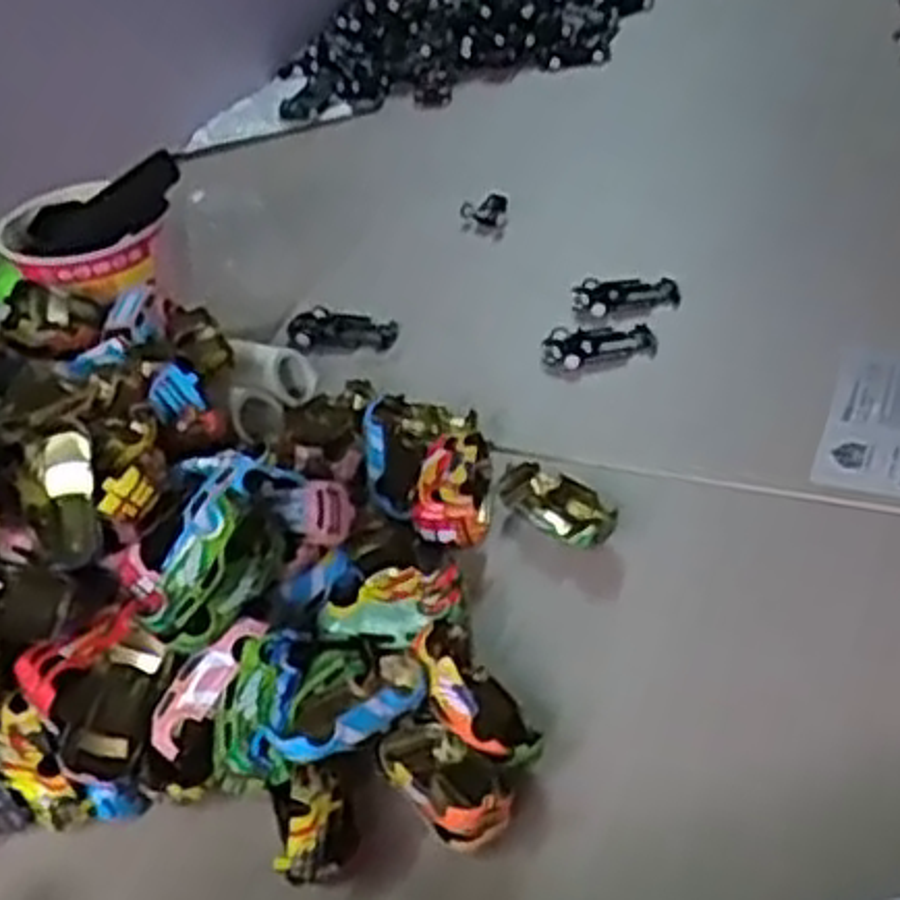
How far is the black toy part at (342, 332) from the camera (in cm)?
72.7
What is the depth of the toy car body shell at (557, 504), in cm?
59.0
